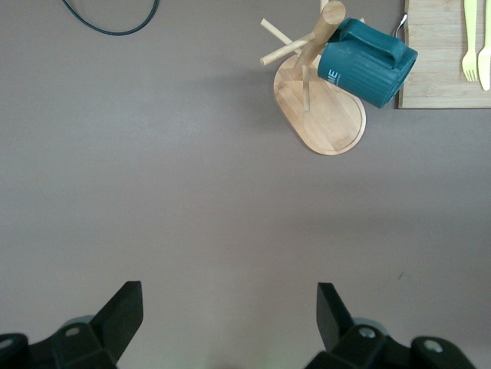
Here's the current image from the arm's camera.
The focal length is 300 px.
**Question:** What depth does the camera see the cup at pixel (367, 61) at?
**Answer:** 13.7 in.

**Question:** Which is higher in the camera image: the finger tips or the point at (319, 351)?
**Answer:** The finger tips.

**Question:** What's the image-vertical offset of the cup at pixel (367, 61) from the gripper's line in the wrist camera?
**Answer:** 7.6 in up.

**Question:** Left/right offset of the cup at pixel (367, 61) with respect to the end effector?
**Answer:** 5.9 in to the right.

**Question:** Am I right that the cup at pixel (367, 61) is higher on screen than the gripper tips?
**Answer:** Yes.

